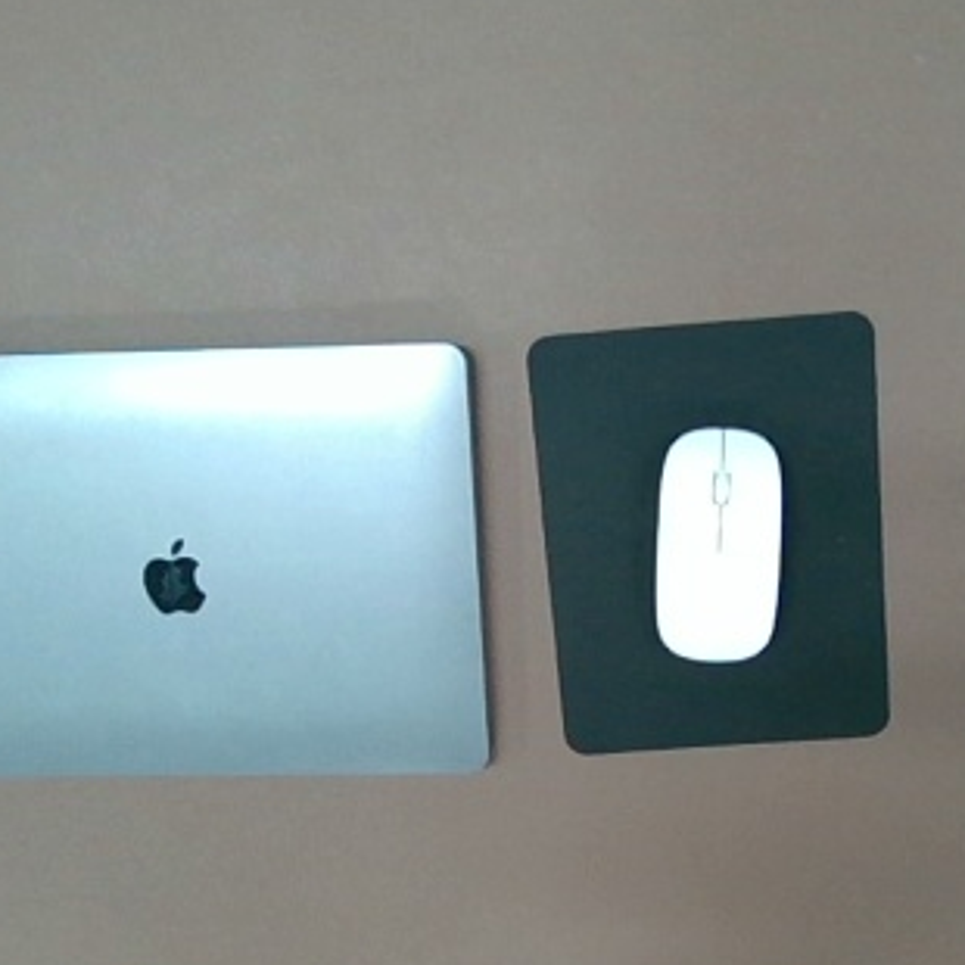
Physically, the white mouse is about 4.4 inches in length.
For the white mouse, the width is 2.2 inches.
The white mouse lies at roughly 22.1 inches from the camera.
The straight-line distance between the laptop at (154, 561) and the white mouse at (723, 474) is 11.1 inches.
